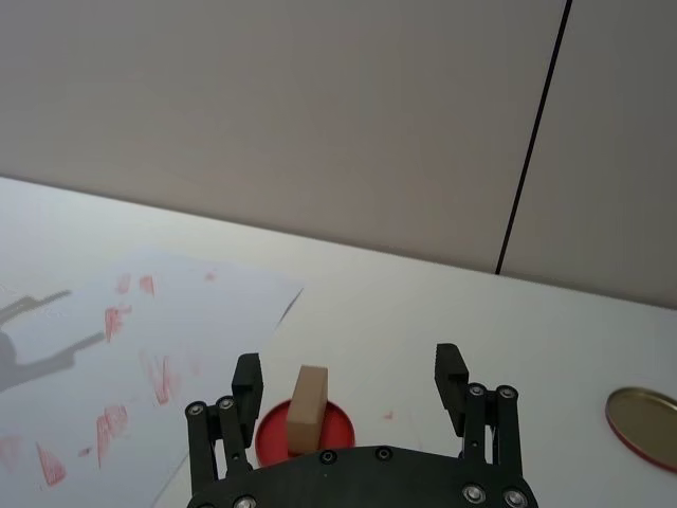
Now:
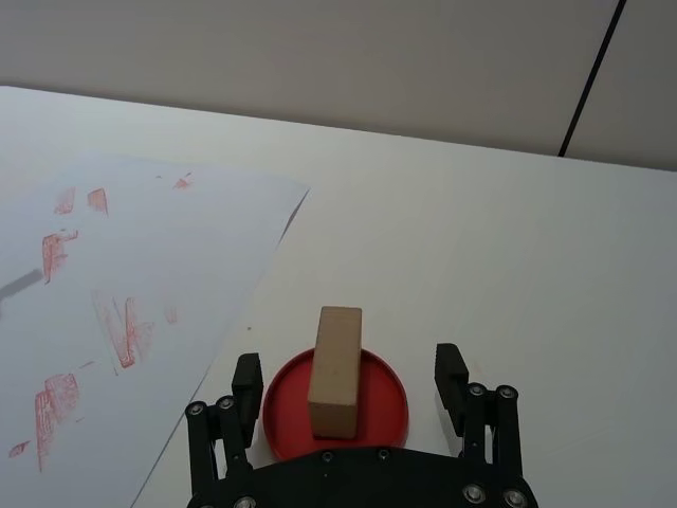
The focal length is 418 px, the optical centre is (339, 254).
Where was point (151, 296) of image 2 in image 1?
[183, 356]
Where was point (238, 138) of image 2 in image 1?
[255, 244]
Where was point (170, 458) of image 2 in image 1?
[190, 466]
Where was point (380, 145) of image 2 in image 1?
[360, 257]
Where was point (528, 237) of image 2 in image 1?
[461, 330]
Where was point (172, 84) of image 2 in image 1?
[209, 201]
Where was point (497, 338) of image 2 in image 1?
[428, 399]
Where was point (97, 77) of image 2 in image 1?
[153, 192]
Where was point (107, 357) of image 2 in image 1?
[148, 396]
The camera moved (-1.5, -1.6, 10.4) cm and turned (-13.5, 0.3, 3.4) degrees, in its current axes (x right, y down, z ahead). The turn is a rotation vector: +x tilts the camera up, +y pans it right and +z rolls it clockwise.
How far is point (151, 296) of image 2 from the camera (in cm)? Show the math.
Same point in image 1: (183, 356)
Lens distortion: small
With the camera's turn undone = (183, 356) rotated by (13.5, -0.3, -3.4) degrees = (189, 264)
Parallax in x = 189 - 151 = 38 px
Pixels from centre = 189 - 339 = -150 px
Depth = (focal length * move right - pixels from centre * move ahead) / parallax = (418 * (-1.5) - (-150) * 10.4) / 38 = (-627 - (-1560)) / 38 = 933 / 38 = 24.6 cm
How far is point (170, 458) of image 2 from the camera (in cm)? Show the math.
Same point in image 1: (190, 466)
Lens distortion: small
With the camera's turn undone = (190, 466) rotated by (13.5, -0.3, -3.4) degrees = (209, 361)
Parallax in y = 361 - 458 = -97 px
Pixels from centre = 361 - 254 = 107 px
Depth = (focal length * move down - pixels from centre * move ahead) / parallax = (418 * (-1.6) - 107 * 10.4) / (-97) = (-668.8 - 1112.8) / (-97) = -1781.6 / (-97) = 18.4 cm
